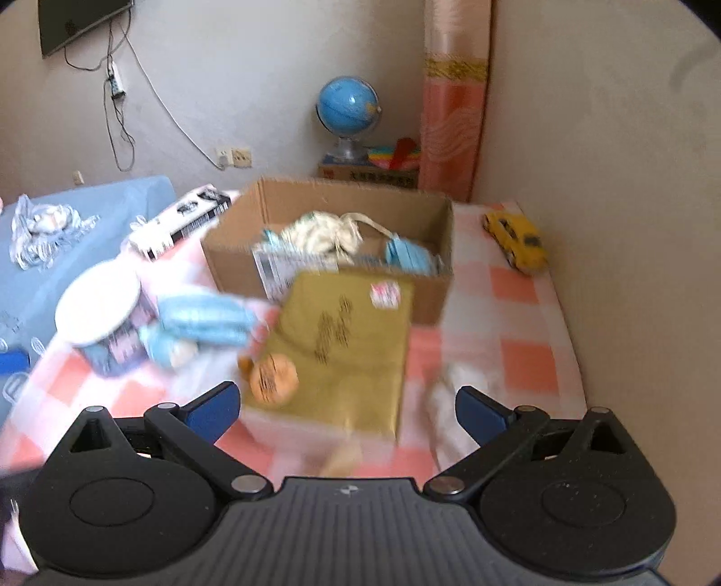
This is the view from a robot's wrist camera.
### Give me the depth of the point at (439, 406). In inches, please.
8.5 inches

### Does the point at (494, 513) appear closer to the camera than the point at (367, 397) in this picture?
yes

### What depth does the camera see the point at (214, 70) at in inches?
39.4 inches

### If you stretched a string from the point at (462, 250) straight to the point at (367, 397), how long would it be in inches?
10.4 inches

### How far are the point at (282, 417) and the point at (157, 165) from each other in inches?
64.5 inches

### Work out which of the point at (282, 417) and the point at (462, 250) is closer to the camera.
the point at (282, 417)

